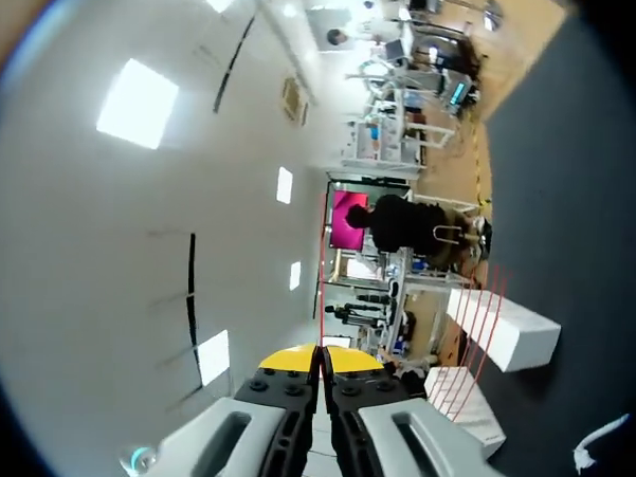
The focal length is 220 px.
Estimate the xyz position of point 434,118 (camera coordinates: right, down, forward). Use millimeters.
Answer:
(2020, -2132, 3120)

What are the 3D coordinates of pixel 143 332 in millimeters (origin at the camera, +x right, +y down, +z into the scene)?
(-1404, 726, 1251)

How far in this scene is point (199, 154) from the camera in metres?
1.789

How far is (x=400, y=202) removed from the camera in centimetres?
155.1

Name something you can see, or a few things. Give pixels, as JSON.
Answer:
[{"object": "tape", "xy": [584, 457]}]

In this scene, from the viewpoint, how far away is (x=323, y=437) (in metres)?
1.947

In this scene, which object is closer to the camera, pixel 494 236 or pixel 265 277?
pixel 494 236

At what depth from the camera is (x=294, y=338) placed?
4.949 meters

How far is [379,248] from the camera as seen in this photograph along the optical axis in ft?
5.486

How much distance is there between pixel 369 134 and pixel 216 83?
349.6 centimetres

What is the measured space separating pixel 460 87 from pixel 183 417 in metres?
4.572

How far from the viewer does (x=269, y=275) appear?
3.677 meters

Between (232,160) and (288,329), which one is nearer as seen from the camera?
(232,160)

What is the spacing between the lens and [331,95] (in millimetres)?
4588

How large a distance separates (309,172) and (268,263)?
8.357 feet

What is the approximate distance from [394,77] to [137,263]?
3.157 meters

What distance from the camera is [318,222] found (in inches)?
245.39

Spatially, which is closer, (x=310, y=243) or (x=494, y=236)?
(x=494, y=236)
